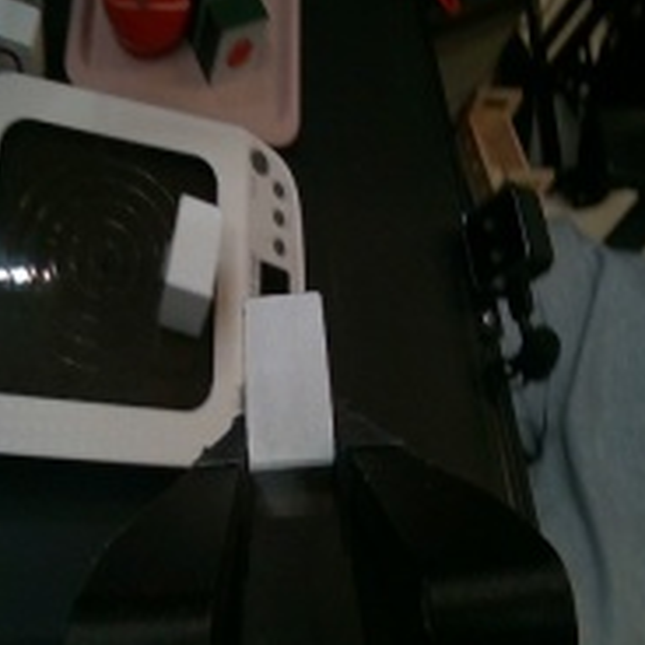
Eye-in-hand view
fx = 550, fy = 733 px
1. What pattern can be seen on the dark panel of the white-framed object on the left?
It has a pattern of concentric rings.
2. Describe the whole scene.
A black gripper reaches over a dark table, with a pale rectangular block between its fingers. To the left is a white-framed object with a dark panel and another pale block on it, and beyond that a pink tray holds a red item and a green and white one. On the right, past the table edge, there is a black device and some light blue fabric.
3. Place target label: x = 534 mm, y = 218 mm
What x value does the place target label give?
The label gives an x value of 534 mm.
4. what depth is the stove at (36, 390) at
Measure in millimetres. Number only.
231
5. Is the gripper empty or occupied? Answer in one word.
Occupied
